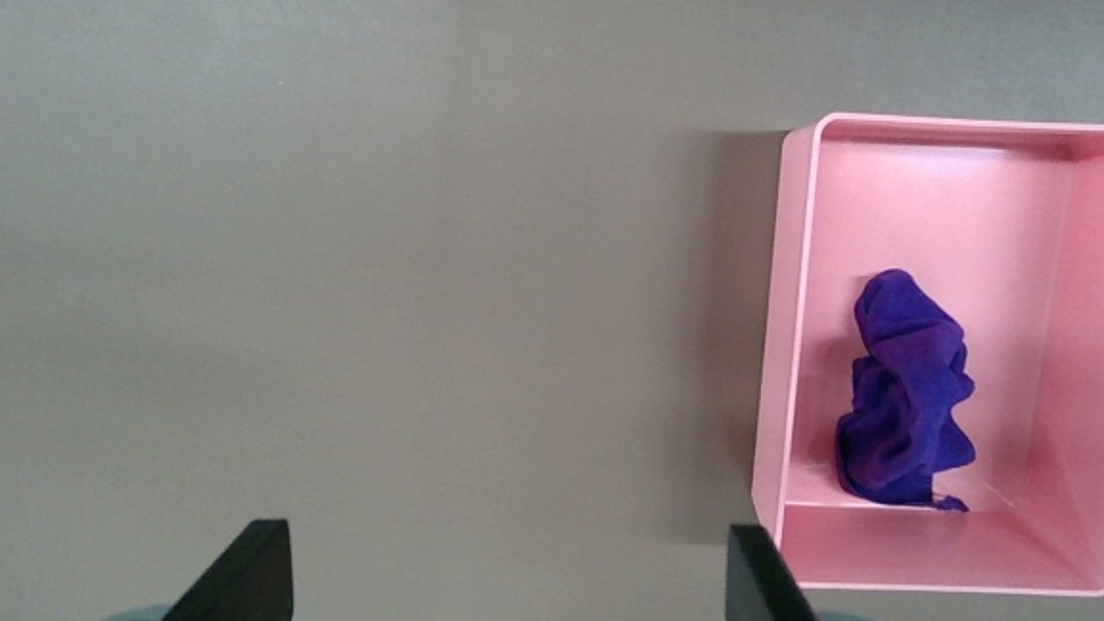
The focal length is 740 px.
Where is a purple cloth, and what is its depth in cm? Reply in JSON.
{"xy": [896, 439], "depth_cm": 52.0}
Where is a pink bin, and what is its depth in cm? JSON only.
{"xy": [1035, 229], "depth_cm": 56.6}
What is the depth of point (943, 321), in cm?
55.0
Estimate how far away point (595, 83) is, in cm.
54.8
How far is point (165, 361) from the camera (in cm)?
58.8
